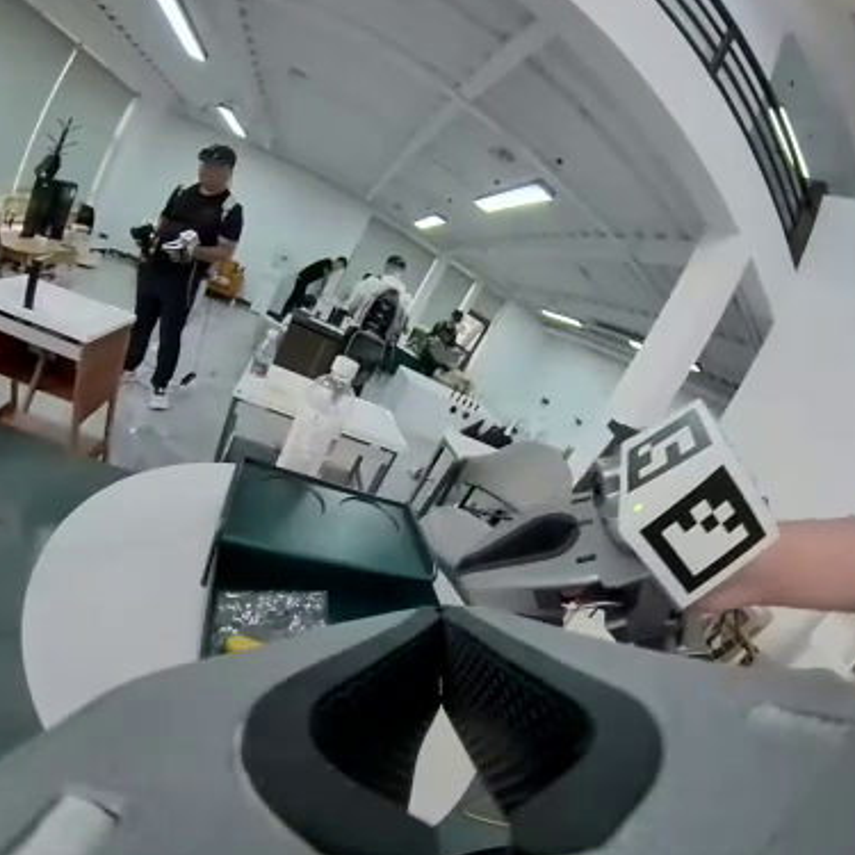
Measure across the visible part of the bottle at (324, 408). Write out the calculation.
True size ≈ 15.7 cm
Endpoints: (299, 469), (346, 358)
Size in pixels = √((346 - 299)² + (469 - 358)²) = 121 px
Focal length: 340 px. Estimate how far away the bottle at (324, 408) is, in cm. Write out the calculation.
Depth = focal length · true size / size in pixels = 340 · 15.7 / 121 = 44.1 cm
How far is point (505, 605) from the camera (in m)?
0.202
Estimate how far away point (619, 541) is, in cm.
17.1
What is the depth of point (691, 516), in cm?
13.7
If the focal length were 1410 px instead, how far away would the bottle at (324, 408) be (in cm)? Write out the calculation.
Depth = focal length · true size / size in pixels = 1410 · 15.7 / 121 = 183.0 cm
